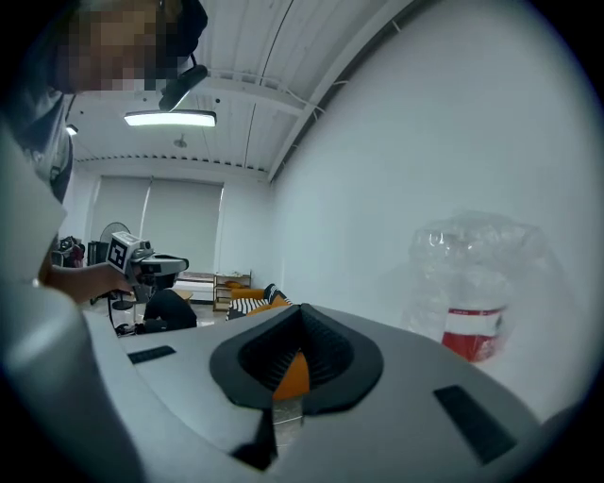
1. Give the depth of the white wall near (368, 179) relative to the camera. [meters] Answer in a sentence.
The white wall near (368, 179) sits 0.7 metres from the camera.
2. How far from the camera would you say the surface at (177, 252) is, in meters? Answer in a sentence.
Relative to the camera, the surface at (177, 252) sits at a depth of 2.2 metres.
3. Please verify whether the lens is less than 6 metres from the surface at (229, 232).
Yes
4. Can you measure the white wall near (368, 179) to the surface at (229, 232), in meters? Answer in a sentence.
The real-world distance between the white wall near (368, 179) and the surface at (229, 232) is approximately 2.5 metres.
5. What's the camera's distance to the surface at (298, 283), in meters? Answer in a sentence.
Relative to the camera, the surface at (298, 283) sits at a depth of 1.3 metres.
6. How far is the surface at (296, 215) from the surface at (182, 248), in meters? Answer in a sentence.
Going straight from the surface at (296, 215) to the surface at (182, 248) covers 2.4 metres.
